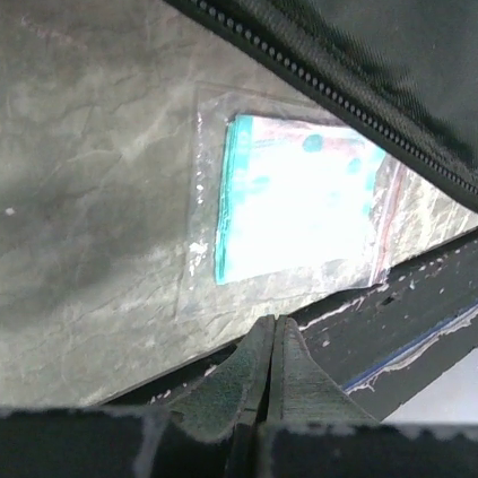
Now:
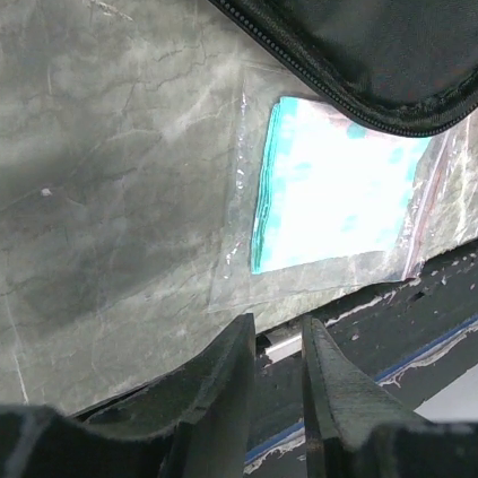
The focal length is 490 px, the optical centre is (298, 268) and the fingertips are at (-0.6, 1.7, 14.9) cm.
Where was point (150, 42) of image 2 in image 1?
[106, 68]
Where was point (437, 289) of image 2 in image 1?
[406, 294]
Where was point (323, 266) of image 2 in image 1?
[288, 274]
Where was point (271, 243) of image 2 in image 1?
[233, 255]
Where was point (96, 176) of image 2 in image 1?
[59, 196]
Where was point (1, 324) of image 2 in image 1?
out of view
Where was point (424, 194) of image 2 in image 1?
[385, 203]
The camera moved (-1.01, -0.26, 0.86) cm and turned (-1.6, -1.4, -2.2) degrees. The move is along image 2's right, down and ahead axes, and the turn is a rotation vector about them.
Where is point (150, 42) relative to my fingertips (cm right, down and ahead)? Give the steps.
Same point in image 1: (106, 68)
Lens distortion: small
Corrected for the turn = (106, 68) rotated by (1.6, 1.4, 2.2) degrees = (126, 47)
Disparity in x = 126 - 150 = -24 px
Pixels from centre = 126 - 298 = -172 px
Depth = (focal length · move right - pixels from centre · move ahead) / disparity = (490 · (-1.01) - (-172) · 0.86) / (-24) = (-494.9 - (-147.92)) / (-24) = -346.98 / (-24) = 14.5 cm
Right of the camera = (x - centre x) · depth / focal length = (150 - 298) · 14.5 / 490 = -4.4 cm
Down from the camera = (y - centre y) · depth / focal length = (42 - 268) · 14.5 / 490 = -6.7 cm
From the fingertips = (right, down, depth) - fingertips = (-4.4, -6.7, 14.5) - (-0.6, 1.7, 14.9) = (-3.8, -8.4, -0.4) cm
If I closed now, would that point be between the fingertips? no
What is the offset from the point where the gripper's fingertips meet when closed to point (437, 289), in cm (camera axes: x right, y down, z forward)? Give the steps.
Same point in image 1: (406, 294)
Lens distortion: small
Corrected for the turn = (406, 294) rotated by (1.6, 1.4, 2.2) degrees = (418, 285)
Disparity in x = 418 - 437 = -19 px
Pixels from centre = 418 - 298 = 120 px
Depth = (focal length · move right - pixels from centre · move ahead) / disparity = (490 · (-1.01) - 120 · 0.86) / (-19) = (-494.9 - 103.2) / (-19) = -598.1 / (-19) = 31.5 cm
Right of the camera = (x - centre x) · depth / focal length = (437 - 298) · 31.5 / 490 = 8.9 cm
Down from the camera = (y - centre y) · depth / focal length = (289 - 268) · 31.5 / 490 = 1.4 cm
From the fingertips = (right, down, depth) - fingertips = (8.9, 1.4, 31.5) - (-0.6, 1.7, 14.9) = (9.5, -0.3, 16.6) cm
If I closed now, would that point be between the fingertips? no
